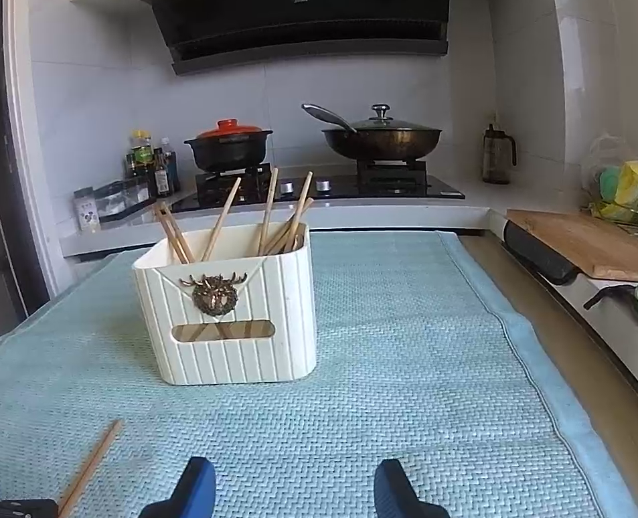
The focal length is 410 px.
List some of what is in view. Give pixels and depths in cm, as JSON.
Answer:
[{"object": "cream ribbed box", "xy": [233, 323], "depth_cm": 36.0}]

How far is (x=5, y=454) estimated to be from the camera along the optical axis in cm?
27.9

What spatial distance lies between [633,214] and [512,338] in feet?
1.93

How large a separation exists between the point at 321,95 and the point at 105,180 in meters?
0.76

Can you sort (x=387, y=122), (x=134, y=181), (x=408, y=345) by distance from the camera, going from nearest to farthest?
1. (x=408, y=345)
2. (x=387, y=122)
3. (x=134, y=181)

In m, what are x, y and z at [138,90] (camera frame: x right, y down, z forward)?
(-0.647, -0.671, 1.359)

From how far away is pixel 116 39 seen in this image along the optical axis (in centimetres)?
119.3

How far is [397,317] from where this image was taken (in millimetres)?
502

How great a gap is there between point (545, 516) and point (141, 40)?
1697 mm

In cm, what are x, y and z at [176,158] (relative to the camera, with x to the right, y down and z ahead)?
(-50.8, -38.8, 142.8)

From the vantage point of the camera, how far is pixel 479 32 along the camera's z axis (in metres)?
1.22

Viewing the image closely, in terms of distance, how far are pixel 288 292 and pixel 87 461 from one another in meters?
0.23

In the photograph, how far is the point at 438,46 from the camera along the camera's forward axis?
1.18 m

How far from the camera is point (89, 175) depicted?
3.549 ft

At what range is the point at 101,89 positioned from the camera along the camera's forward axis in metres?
1.14

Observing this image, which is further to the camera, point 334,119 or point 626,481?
point 334,119

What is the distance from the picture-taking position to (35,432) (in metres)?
0.31

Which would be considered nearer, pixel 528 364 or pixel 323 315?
pixel 528 364
